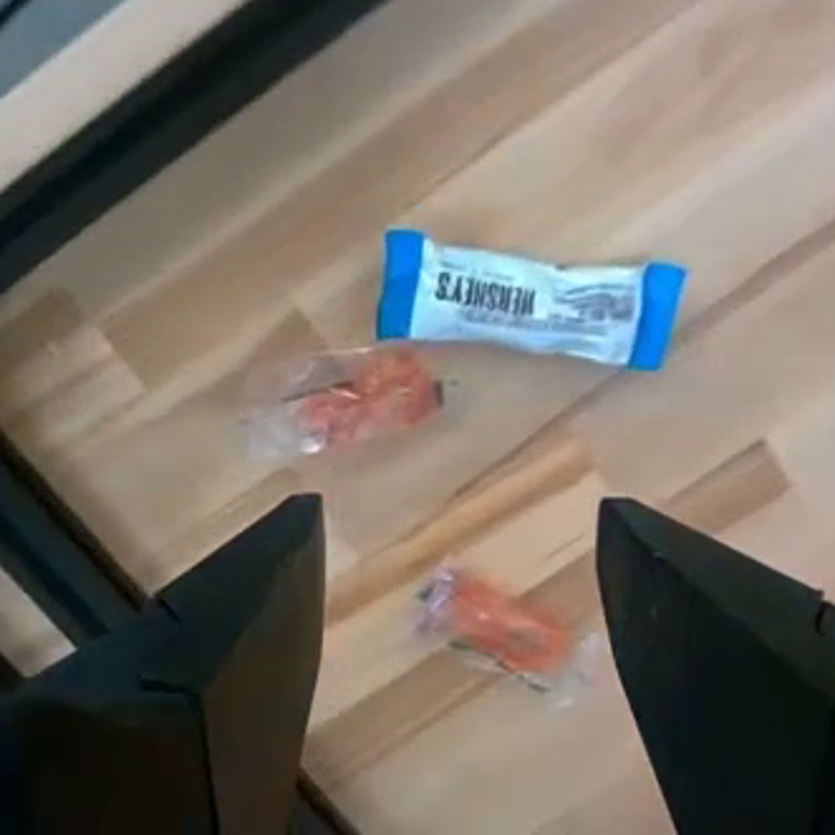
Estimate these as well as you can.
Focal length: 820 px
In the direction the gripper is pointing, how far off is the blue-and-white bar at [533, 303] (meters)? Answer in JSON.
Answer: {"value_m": 0.143}
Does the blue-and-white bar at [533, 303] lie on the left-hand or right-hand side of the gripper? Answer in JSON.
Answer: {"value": "right"}
